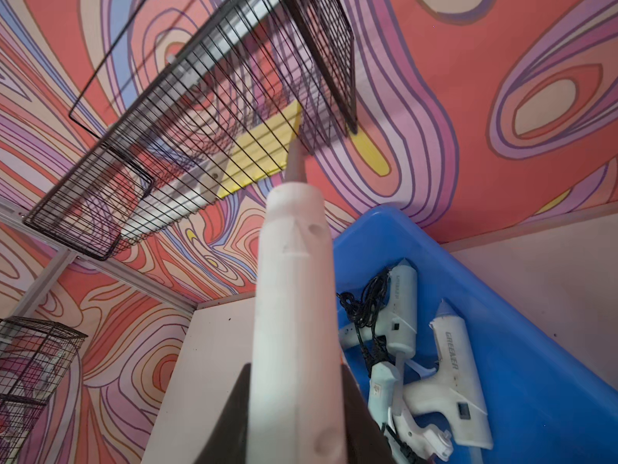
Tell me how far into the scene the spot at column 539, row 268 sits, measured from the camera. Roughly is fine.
Around 39 centimetres.
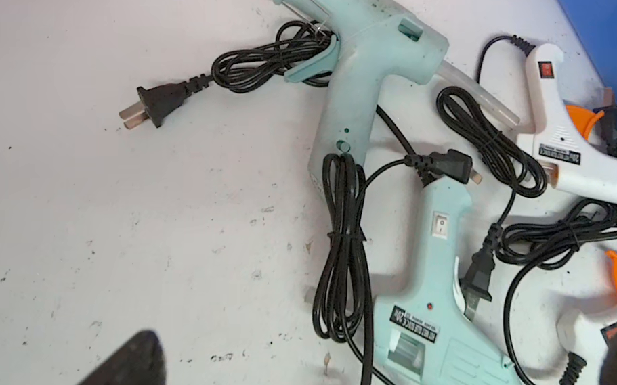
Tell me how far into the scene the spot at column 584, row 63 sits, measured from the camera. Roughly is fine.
Around 35 centimetres.
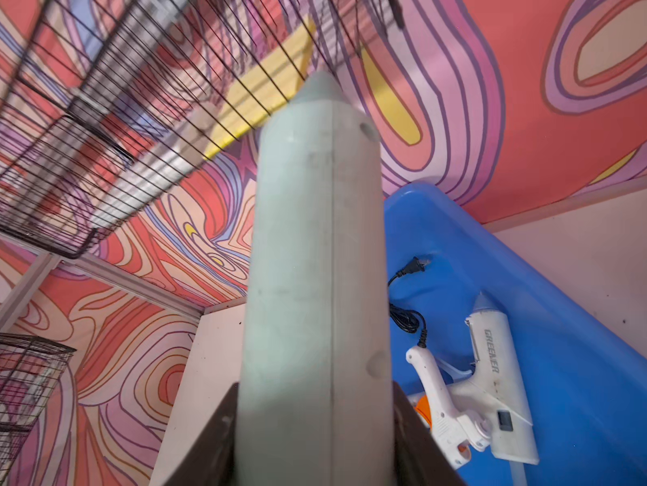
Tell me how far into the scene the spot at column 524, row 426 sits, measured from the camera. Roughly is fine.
Around 27 centimetres.
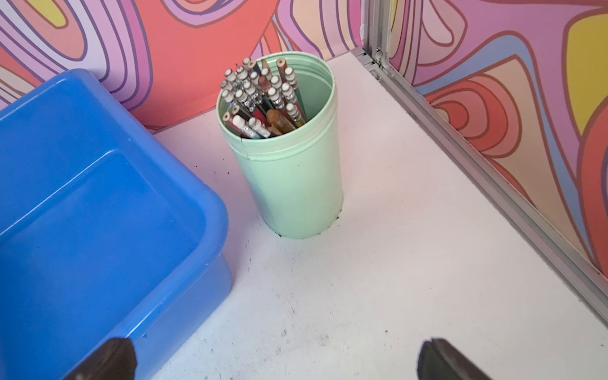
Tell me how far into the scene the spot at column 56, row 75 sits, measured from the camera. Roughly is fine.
Around 40 centimetres.
